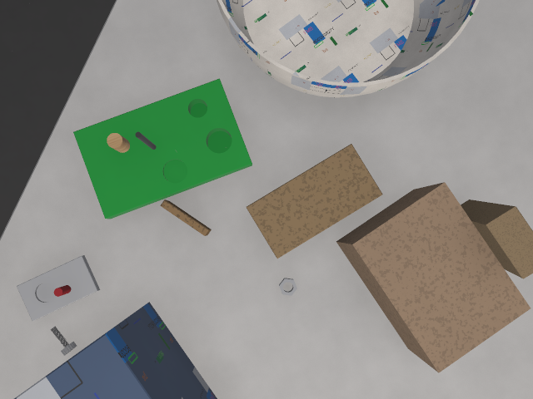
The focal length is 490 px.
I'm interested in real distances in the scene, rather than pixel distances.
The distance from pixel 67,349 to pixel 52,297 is 5.4 cm.
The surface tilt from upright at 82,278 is 90 degrees.
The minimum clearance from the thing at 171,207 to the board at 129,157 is 0.4 cm.
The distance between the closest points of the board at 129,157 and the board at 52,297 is 4.5 cm.
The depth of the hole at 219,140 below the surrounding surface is 1.6 cm.
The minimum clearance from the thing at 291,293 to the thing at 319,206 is 2.3 cm.
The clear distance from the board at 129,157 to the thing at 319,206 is 3.5 cm.
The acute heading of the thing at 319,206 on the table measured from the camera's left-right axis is 31 degrees.
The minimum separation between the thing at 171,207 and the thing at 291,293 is 8.9 cm.
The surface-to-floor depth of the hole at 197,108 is 1.7 cm.
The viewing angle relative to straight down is 4 degrees.
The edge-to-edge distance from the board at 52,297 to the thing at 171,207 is 9.5 cm.
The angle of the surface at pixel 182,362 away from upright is 0 degrees.
